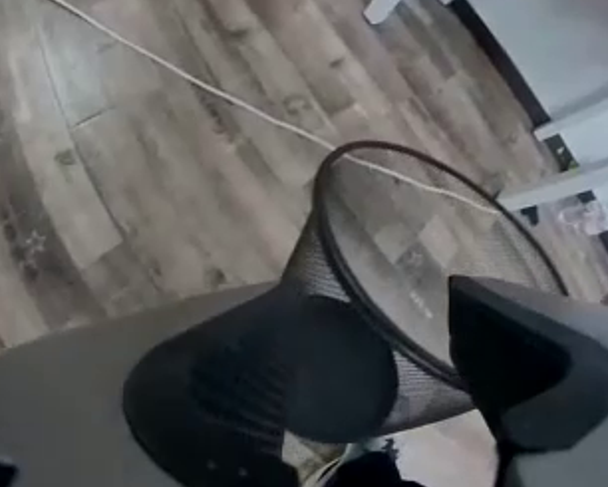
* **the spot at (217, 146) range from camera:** 58.4 centimetres
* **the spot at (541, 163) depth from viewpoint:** 97.9 centimetres
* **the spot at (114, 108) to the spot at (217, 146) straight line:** 21.9 centimetres
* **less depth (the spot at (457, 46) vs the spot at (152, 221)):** the spot at (152, 221)
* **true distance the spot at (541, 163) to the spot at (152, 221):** 134.8 centimetres
